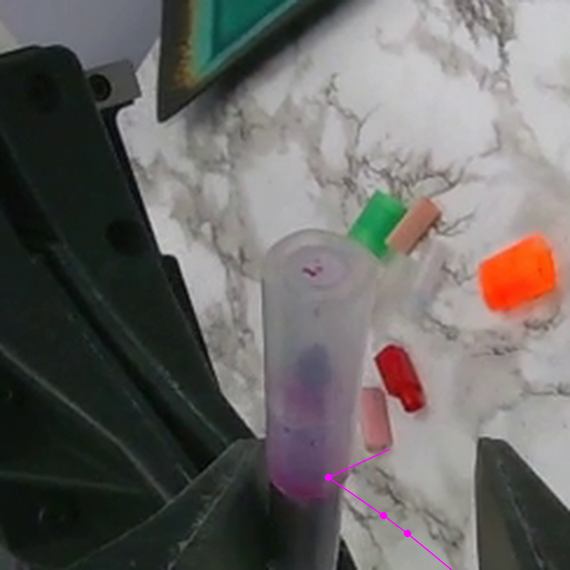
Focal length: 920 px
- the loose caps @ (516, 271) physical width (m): 0.034
